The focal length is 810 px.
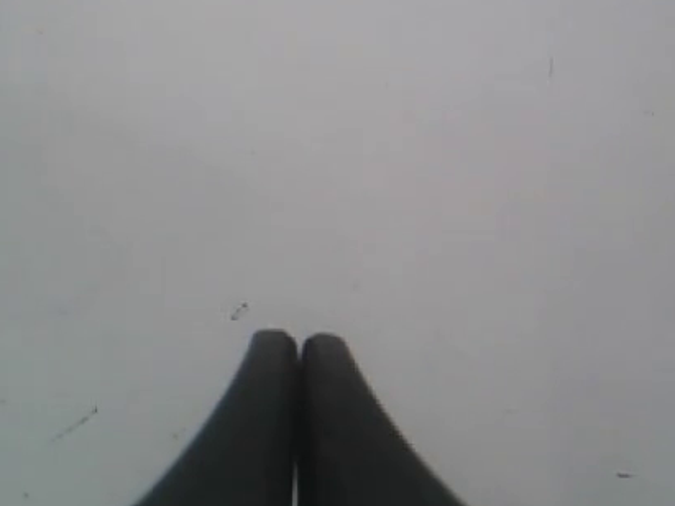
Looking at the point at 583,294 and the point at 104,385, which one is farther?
the point at 583,294

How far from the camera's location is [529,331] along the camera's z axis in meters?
0.311

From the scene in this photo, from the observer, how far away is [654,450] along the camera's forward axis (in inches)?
11.86

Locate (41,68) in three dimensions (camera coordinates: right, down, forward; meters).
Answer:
(-0.121, -0.076, 0.327)

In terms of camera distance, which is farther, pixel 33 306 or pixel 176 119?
pixel 176 119

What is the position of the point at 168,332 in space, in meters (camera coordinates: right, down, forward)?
(-0.062, 0.029, 0.296)

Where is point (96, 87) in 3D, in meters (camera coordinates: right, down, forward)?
(-0.099, -0.068, 0.326)

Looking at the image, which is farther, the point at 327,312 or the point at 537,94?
the point at 537,94

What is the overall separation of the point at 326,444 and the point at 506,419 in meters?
0.222

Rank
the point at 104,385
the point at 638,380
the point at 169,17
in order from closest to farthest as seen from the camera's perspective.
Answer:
the point at 104,385, the point at 638,380, the point at 169,17

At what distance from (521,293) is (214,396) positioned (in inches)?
4.84

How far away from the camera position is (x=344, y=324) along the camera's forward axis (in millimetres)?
304

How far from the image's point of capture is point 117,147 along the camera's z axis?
1.044 feet

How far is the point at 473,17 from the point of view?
358 millimetres

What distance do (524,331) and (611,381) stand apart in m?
0.036

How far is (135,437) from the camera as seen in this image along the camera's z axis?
0.282 m

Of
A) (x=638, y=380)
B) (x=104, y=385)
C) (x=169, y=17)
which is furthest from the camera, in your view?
(x=169, y=17)

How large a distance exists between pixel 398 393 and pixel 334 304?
40 millimetres

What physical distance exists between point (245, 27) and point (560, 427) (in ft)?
0.672

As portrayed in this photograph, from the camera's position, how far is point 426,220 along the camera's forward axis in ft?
1.057

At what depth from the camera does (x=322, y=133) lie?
0.330 meters

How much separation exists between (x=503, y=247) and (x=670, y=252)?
0.067m

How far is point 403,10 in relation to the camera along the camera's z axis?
0.355 meters
